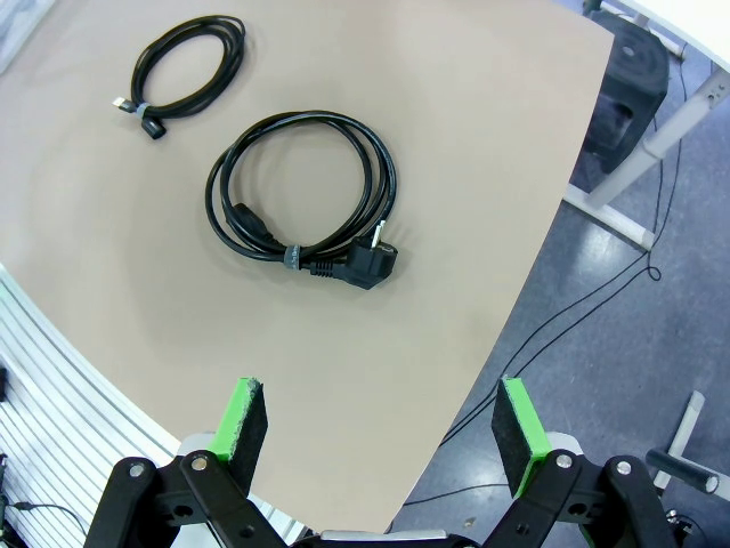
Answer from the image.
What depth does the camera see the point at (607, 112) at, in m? 1.146 m.
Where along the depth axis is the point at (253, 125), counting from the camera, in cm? 35.5 cm.
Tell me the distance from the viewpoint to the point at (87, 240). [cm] 38.5 cm.
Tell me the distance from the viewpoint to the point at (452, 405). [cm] 31.8 cm.
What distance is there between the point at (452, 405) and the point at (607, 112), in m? 1.301 m.
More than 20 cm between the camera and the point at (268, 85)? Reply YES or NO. YES.
